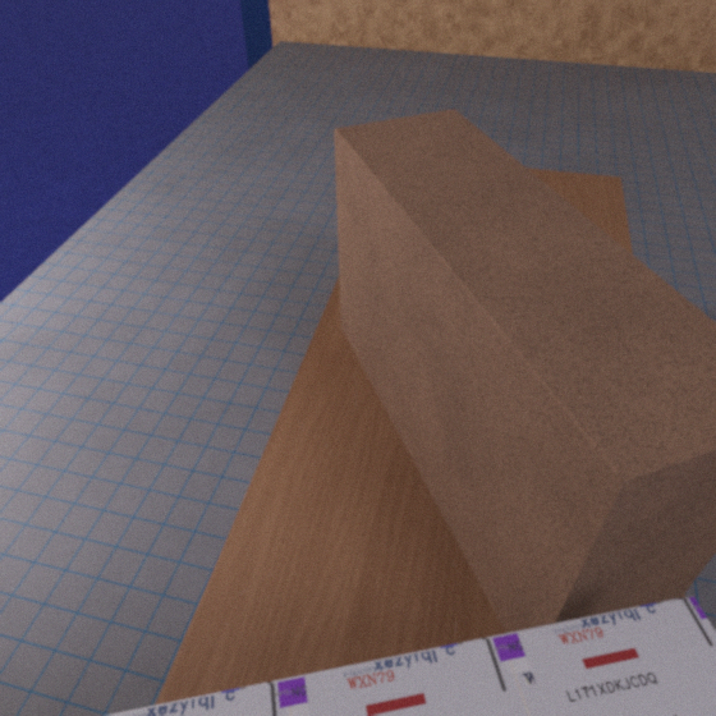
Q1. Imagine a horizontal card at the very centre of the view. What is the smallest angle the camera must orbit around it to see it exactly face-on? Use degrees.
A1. About 46°

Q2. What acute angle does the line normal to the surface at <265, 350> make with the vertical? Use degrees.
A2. About 0°

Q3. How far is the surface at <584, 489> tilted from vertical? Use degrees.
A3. About 0°

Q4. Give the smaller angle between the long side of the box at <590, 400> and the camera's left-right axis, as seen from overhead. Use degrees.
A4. About 70°

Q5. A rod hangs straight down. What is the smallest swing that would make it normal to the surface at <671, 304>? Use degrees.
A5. About 0°

